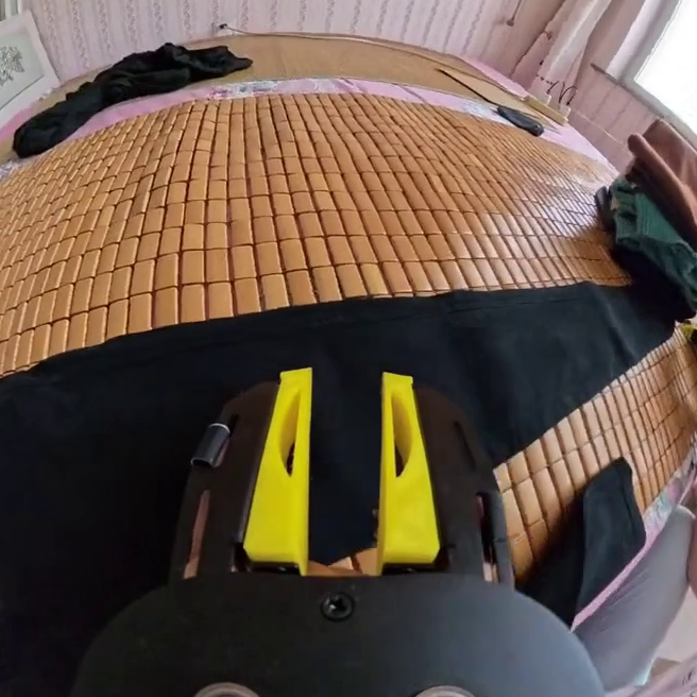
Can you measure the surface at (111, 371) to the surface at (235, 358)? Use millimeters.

130 millimeters

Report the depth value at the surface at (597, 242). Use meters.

0.541 meters

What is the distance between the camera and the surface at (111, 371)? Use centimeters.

23.6 centimeters

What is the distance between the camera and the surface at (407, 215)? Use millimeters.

429 millimeters

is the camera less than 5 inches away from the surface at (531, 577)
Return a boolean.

false

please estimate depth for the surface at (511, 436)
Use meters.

0.287 meters

